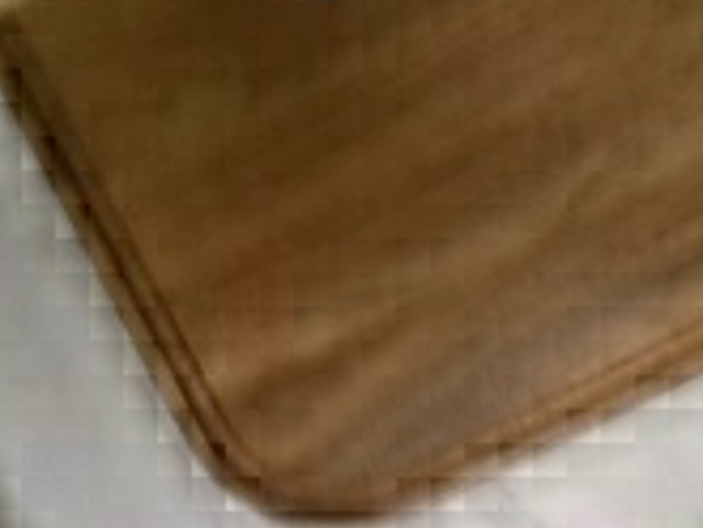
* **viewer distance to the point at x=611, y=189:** 43.1 cm
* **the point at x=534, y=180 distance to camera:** 43.3 cm
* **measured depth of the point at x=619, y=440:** 43.8 cm
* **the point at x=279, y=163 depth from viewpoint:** 44.1 cm
